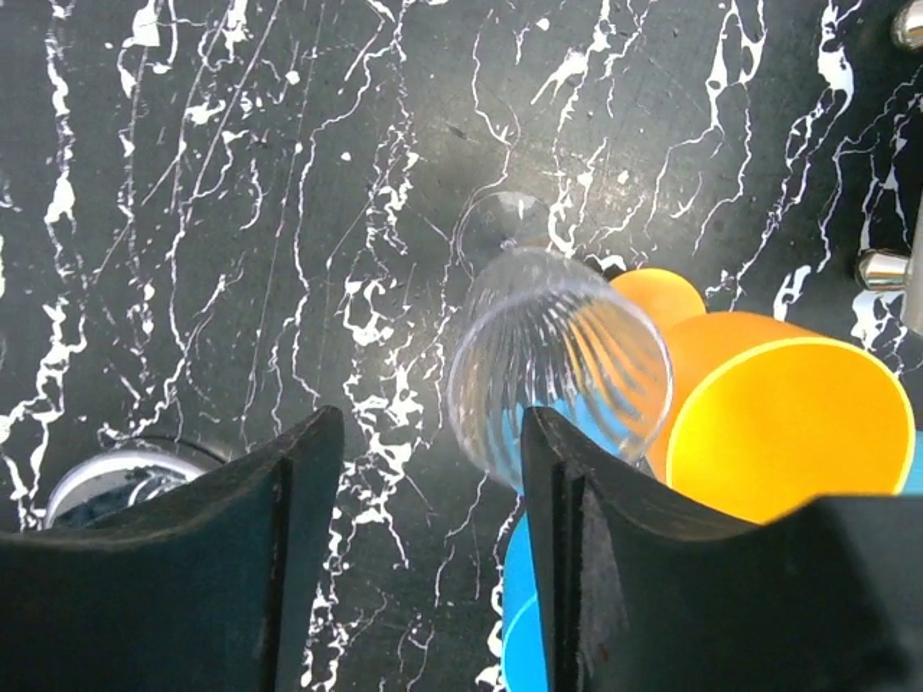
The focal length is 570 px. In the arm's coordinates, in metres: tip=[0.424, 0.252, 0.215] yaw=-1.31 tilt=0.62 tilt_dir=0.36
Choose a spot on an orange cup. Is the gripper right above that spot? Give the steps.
Orange cup: at (786, 418)
Going straight down, the gripper lands at: (462, 293)
Offset right in the image ≈ 0.132 m
Offset up in the image ≈ -0.027 m
Image right, in the arm's axes = (cos(yaw), sin(yaw)) = (cos(-1.31), sin(-1.31)) = (0.258, -0.966)
Image up, in the arm's axes = (-sin(yaw), cos(yaw)) = (0.966, 0.258)
Move = offset right × image right + offset up × image up = 0.132 × (0.258, -0.966) + (-0.027) × (0.966, 0.258) = (0.008, -0.134) m
New position = tip + move = (0.424, 0.252) + (0.008, -0.134) = (0.432, 0.118) m
Length of the move = √(0.008² + (-0.134)²) = 0.134 m
Lined up (within 0.02 m)? 0.134 ≥ 0.02, so no
